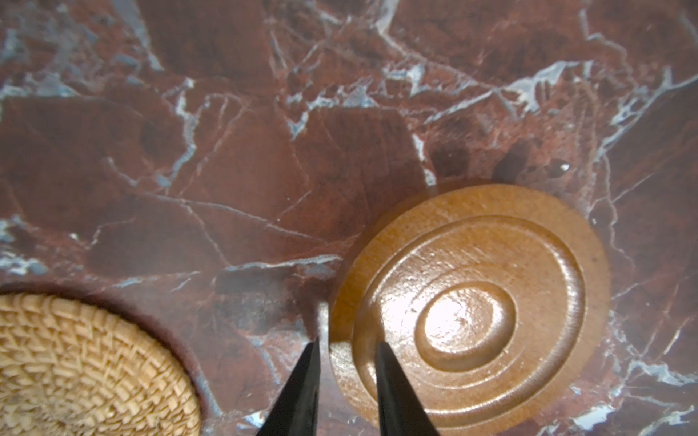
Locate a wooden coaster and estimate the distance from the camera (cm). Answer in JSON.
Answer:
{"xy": [491, 294], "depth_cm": 9.3}

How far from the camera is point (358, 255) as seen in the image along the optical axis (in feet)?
0.275

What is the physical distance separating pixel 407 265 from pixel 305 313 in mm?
44

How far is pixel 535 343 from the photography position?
9.9cm

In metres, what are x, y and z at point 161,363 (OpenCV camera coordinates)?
(-0.072, 0.053, 0.094)

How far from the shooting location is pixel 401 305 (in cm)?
9.0

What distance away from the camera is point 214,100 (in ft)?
0.247

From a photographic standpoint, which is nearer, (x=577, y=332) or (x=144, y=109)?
(x=144, y=109)

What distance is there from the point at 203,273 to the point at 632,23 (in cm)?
16.3

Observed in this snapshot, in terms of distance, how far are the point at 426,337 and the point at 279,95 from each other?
0.097 metres

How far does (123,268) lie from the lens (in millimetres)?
88

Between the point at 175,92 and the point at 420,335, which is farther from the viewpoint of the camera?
the point at 420,335

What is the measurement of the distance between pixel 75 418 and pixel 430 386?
0.145 m

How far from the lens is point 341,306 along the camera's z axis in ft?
0.288

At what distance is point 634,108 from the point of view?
85mm

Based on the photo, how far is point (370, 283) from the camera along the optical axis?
0.281 ft

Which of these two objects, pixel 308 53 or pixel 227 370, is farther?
pixel 227 370

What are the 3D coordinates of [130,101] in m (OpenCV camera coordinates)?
(-0.066, -0.033, 0.074)
